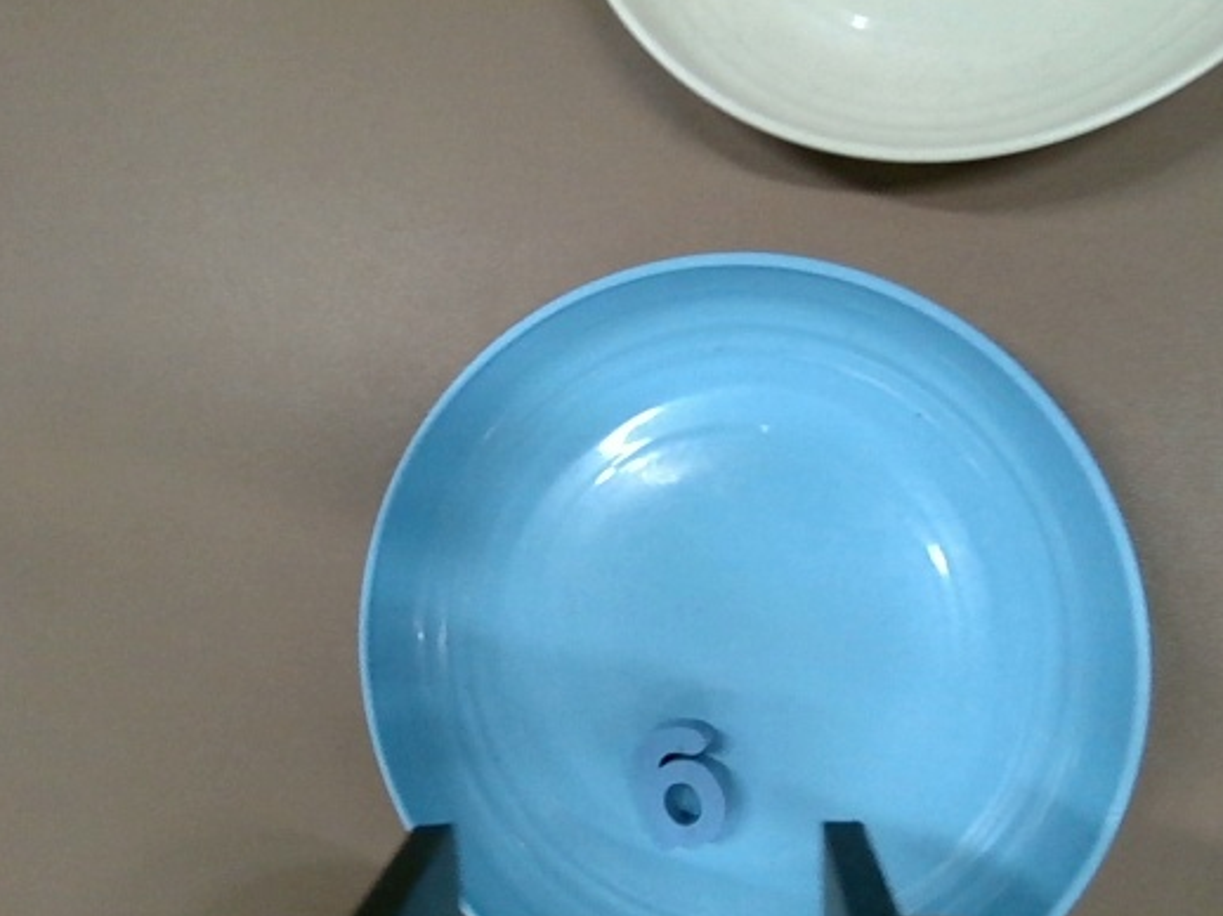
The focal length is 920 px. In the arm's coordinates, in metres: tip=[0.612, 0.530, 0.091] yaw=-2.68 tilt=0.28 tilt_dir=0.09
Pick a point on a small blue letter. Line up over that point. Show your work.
Small blue letter: pixel (683, 784)
Going straight down, the gripper lands at: (747, 730)
Offset right in the picture ~ -0.019 m
Offset up in the picture ~ -0.015 m
Picture right, in the arm's axes = (cos(yaw), sin(yaw)) = (cos(-2.68), sin(-2.68)) = (-0.895, -0.445)
Picture up, in the arm's axes = (-sin(yaw), cos(yaw)) = (0.445, -0.895)
Move = offset right * picture right + offset up * picture up = -0.019 * (-0.895, -0.445) + (-0.015) * (0.445, -0.895) = (0.010, 0.022) m
New position = tip + move = (0.612, 0.530) + (0.010, 0.022) = (0.622, 0.552) m
Length of the move = sqrt(0.010**2 + 0.022**2) = 0.024 m
Lined up already (within 0.02 m)? 0.024 >= 0.02, so no
